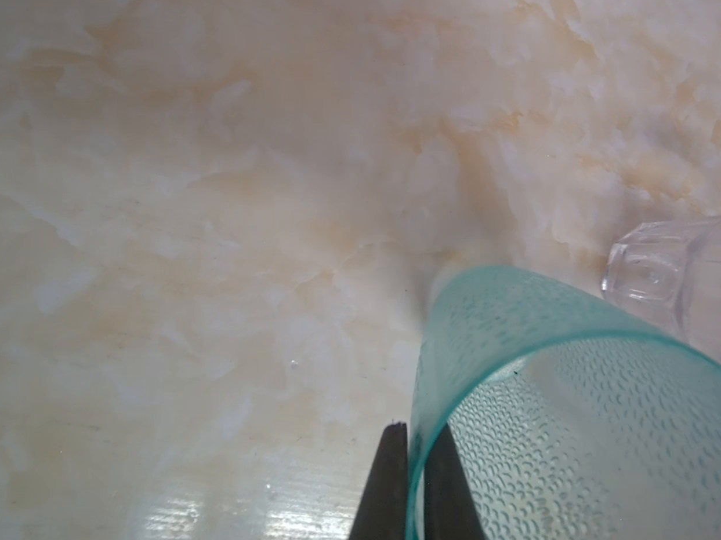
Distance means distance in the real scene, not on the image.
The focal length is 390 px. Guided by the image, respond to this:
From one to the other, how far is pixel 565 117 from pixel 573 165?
2.6 centimetres

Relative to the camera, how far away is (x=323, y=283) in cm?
18.7

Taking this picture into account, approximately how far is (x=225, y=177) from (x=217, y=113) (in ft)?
0.085

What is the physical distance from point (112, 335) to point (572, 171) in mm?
233

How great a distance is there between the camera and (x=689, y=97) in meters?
0.208

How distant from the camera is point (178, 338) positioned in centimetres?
18.1

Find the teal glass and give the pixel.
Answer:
[601,437]

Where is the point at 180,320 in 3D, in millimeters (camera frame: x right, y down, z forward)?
(-75, 19, 180)

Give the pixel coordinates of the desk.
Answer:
(151, 197)

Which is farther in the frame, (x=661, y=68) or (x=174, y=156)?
(x=661, y=68)

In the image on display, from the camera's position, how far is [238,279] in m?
0.182

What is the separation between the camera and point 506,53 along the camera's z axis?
18.8 cm

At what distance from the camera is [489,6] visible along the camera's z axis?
183mm

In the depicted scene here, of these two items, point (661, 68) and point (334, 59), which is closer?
point (334, 59)

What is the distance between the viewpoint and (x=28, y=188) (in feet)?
0.544

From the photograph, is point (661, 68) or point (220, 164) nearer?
point (220, 164)

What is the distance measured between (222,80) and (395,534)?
16.9 centimetres

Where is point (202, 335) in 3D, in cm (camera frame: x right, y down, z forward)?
(-6.6, 2.5, 18.2)

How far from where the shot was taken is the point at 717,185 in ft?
0.716
